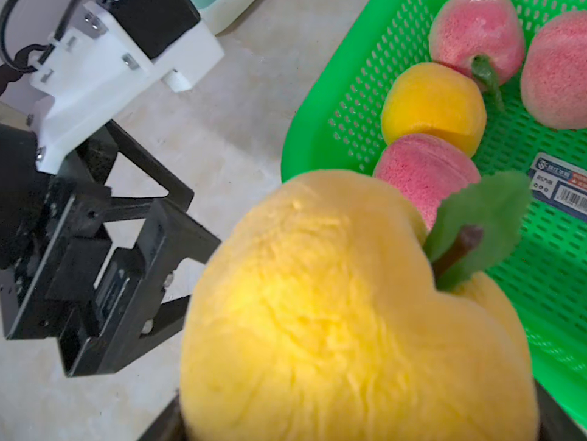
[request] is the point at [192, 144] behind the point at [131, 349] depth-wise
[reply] yes
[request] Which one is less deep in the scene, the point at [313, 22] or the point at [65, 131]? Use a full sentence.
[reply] Depth-wise, of the point at [313, 22] and the point at [65, 131], the nearer is the point at [65, 131].
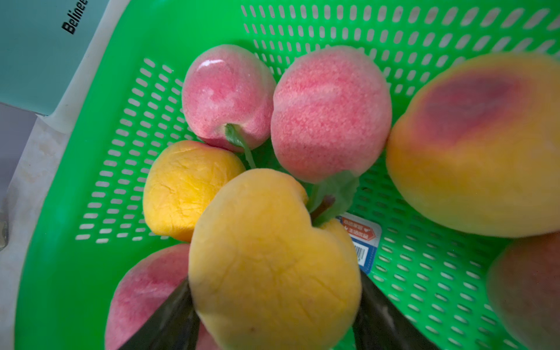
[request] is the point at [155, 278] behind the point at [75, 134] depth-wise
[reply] no
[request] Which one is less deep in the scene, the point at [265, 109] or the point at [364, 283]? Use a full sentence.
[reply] Depth-wise, of the point at [265, 109] and the point at [364, 283], the nearer is the point at [364, 283].
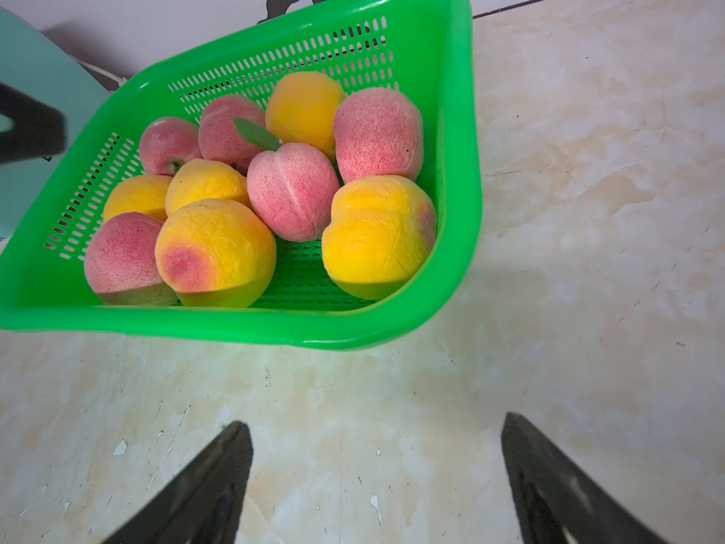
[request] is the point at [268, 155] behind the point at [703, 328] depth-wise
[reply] yes
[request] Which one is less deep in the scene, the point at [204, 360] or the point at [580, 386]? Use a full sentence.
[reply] Depth-wise, of the point at [204, 360] and the point at [580, 386], the nearer is the point at [580, 386].
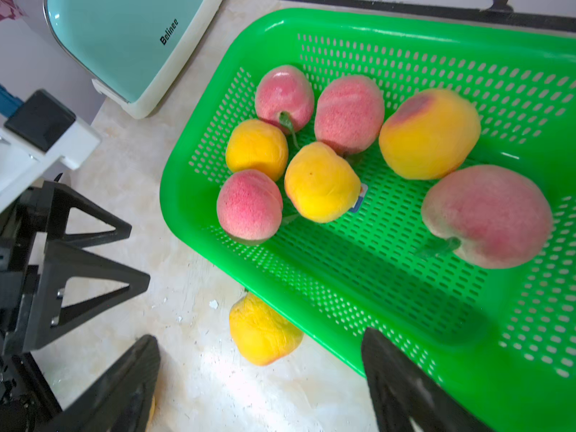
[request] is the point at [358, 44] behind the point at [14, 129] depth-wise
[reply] yes
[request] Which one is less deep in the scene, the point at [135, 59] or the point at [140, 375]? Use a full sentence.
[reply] Depth-wise, of the point at [135, 59] and the point at [140, 375], the nearer is the point at [140, 375].
